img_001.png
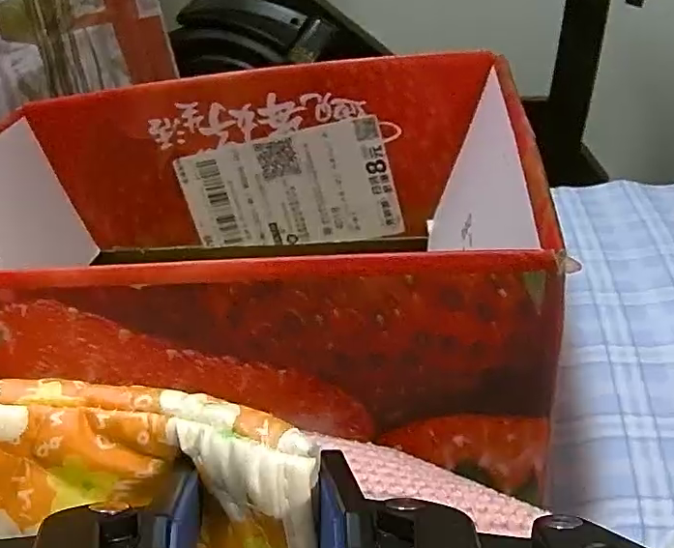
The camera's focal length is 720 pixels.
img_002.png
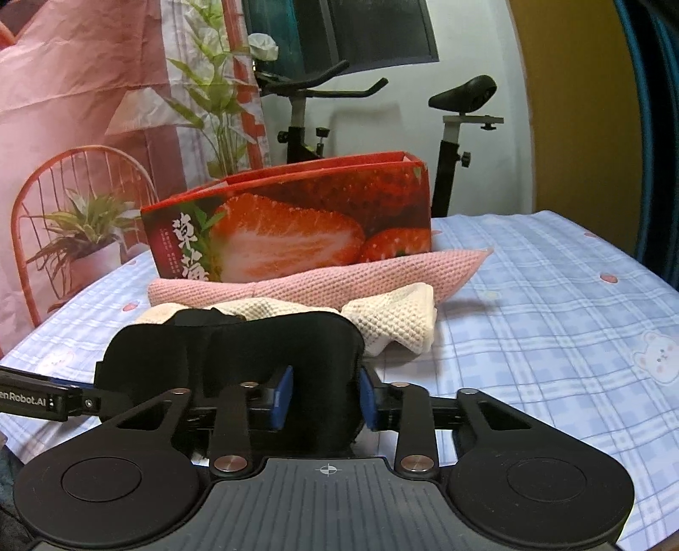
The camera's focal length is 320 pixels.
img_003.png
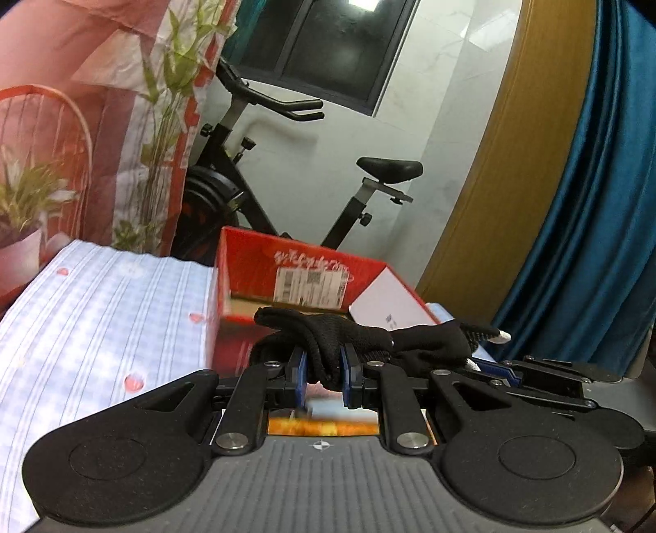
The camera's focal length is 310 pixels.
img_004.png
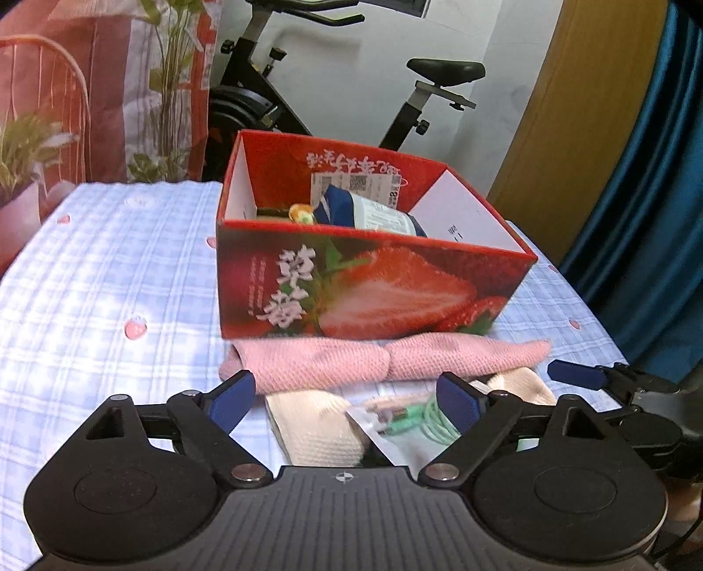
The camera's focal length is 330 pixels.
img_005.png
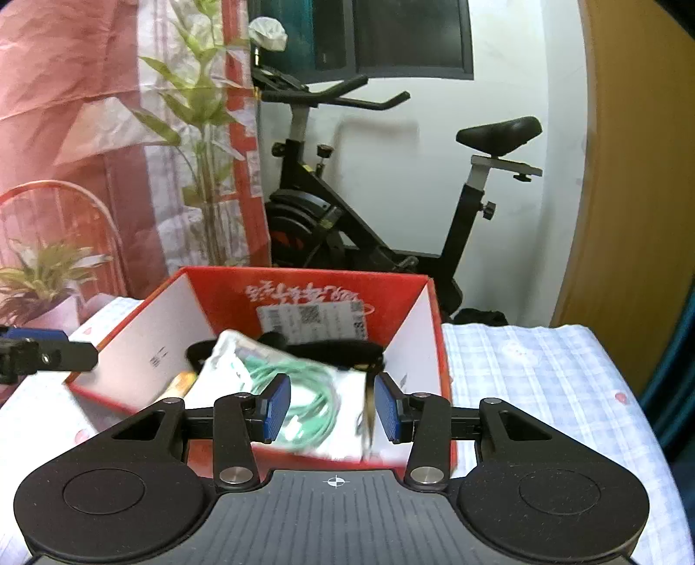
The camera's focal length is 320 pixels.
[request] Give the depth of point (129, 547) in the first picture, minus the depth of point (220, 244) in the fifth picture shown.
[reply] -78 cm
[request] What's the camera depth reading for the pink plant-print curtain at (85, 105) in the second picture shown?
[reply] 46 cm
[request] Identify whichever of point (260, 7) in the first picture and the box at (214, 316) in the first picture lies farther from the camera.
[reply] point (260, 7) in the first picture
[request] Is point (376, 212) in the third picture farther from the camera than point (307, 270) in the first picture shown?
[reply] yes
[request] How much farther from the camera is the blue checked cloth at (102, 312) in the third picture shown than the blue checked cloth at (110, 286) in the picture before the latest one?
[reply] 6 cm
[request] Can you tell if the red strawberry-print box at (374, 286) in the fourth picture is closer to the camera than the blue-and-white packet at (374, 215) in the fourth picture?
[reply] yes
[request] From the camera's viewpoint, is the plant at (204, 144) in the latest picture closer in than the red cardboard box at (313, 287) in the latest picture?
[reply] no
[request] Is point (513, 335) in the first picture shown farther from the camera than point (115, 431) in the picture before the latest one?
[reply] yes
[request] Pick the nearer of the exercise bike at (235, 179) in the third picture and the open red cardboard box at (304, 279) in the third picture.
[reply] the open red cardboard box
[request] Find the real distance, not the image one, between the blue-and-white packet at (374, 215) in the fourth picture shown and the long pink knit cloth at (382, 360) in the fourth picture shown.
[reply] 15 cm
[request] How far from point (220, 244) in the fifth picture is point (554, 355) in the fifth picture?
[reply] 84 cm
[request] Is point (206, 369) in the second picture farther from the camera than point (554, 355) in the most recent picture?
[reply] no
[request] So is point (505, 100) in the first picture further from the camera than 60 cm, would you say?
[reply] no
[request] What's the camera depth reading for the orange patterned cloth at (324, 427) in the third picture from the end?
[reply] 24 cm
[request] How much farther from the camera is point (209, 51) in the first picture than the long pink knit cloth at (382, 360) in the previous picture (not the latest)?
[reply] 84 cm
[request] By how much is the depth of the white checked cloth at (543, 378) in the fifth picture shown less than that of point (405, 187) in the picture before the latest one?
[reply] 11 cm
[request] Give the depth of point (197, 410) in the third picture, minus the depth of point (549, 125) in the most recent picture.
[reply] -69 cm
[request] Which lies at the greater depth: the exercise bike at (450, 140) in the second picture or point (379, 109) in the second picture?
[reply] point (379, 109) in the second picture
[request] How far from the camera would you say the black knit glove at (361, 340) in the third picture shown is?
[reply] 15 cm
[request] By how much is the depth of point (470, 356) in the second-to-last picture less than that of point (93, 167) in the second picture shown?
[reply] 24 cm
